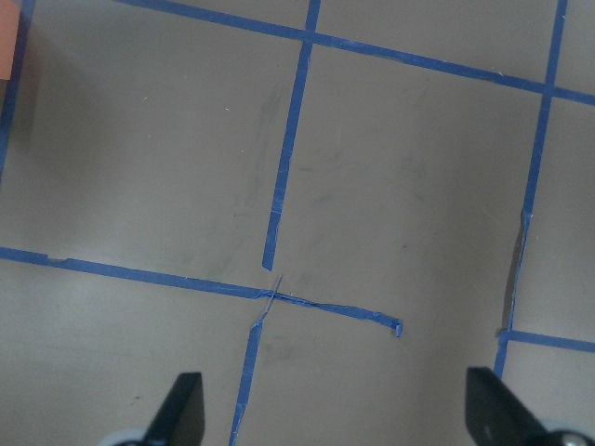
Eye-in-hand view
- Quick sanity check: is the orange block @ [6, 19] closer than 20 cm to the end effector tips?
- No.
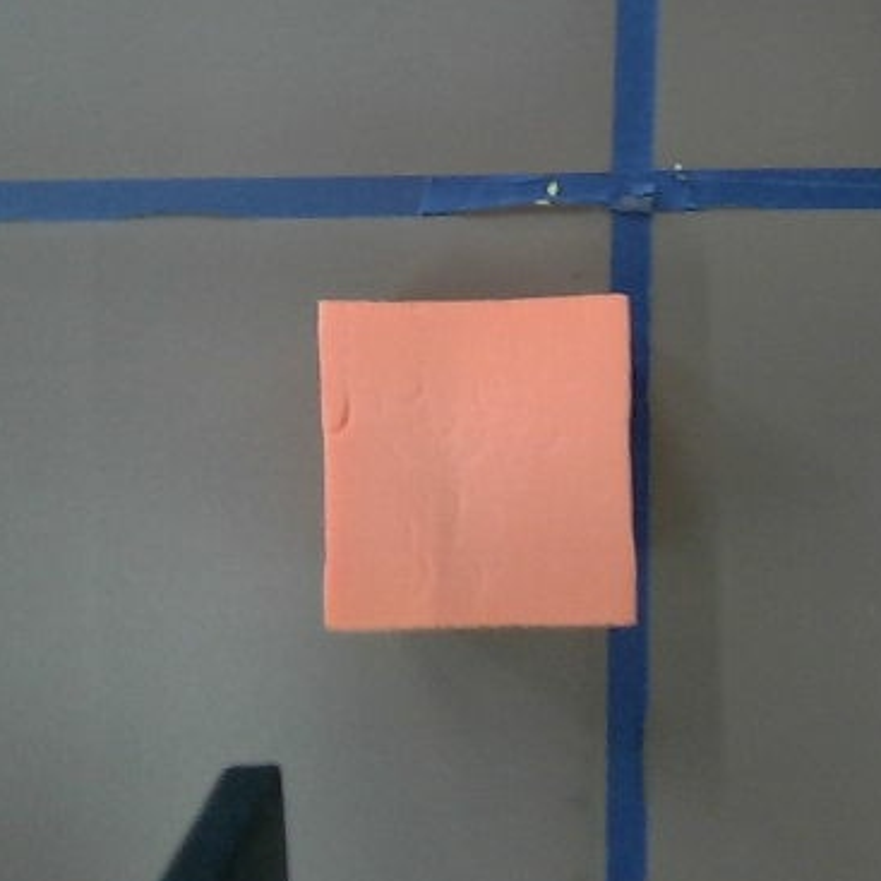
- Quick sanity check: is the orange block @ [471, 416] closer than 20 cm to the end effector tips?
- Yes.
